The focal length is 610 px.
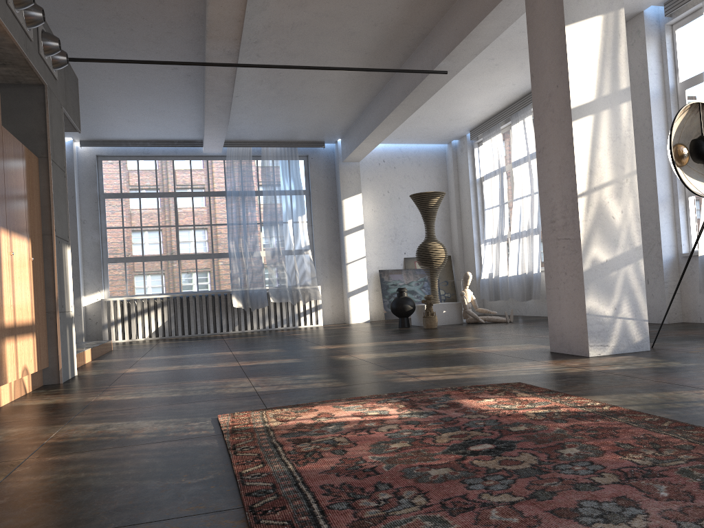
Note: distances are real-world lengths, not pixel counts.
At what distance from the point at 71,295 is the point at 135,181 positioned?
685cm

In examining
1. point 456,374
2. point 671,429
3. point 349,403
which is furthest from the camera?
point 456,374

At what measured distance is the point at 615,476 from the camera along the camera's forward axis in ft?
6.17

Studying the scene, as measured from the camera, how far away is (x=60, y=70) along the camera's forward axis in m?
6.19

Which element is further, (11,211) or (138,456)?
(11,211)

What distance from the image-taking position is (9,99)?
17.9 ft

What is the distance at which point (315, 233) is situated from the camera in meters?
13.4

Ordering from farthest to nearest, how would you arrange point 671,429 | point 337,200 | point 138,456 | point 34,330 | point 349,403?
1. point 337,200
2. point 34,330
3. point 349,403
4. point 138,456
5. point 671,429

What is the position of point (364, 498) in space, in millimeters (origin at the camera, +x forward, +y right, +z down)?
(1839, -39, 667)

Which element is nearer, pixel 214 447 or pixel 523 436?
pixel 523 436

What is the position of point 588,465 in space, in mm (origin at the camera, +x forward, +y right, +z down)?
(2022, 701, 624)

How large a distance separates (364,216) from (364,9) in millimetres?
6757

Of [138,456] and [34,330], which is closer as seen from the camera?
[138,456]

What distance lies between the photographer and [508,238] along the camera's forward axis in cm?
1234

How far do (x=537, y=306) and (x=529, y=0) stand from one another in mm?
6709

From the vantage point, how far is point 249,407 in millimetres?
3598

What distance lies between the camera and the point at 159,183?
12477 mm

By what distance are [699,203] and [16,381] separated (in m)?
7.47

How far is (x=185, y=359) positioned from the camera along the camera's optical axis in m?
7.11

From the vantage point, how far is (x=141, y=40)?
7620 millimetres

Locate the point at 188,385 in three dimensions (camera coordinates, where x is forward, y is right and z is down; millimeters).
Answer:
(4772, -1488, 847)

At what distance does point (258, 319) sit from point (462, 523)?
1137 centimetres

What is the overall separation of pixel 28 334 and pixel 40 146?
5.85 feet
